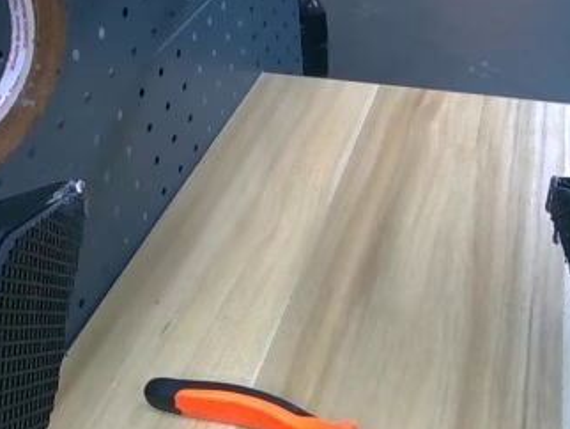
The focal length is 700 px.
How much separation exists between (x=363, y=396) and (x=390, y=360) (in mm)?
24

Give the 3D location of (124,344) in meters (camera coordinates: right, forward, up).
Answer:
(-0.081, 0.359, -0.065)

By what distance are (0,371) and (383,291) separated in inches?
12.43

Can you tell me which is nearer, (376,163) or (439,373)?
(439,373)

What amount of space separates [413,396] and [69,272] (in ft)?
0.841

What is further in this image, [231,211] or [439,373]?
[231,211]

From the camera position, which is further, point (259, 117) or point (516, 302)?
point (259, 117)

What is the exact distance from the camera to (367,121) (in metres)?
0.500

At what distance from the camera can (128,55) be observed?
0.370 meters

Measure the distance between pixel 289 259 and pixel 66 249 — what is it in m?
0.307

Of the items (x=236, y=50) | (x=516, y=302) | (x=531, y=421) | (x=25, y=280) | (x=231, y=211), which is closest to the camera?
(x=25, y=280)

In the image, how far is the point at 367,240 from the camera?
1.340ft

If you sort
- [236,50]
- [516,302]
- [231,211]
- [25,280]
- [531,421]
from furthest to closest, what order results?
[236,50]
[231,211]
[516,302]
[531,421]
[25,280]

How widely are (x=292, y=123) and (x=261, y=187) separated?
7.6 centimetres

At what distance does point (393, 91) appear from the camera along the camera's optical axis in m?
0.532

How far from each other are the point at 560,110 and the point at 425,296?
0.211 m

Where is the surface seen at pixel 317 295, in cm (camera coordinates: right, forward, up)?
(1.7, 37.8, -4.2)

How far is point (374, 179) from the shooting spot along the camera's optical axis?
449 millimetres

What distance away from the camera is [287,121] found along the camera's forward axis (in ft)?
1.665

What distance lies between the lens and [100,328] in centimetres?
36.7

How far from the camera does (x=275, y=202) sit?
43.9 cm

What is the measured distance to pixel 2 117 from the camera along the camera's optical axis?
8.91 inches

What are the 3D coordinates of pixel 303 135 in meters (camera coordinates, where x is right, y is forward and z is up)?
(0.013, 0.494, 0.057)
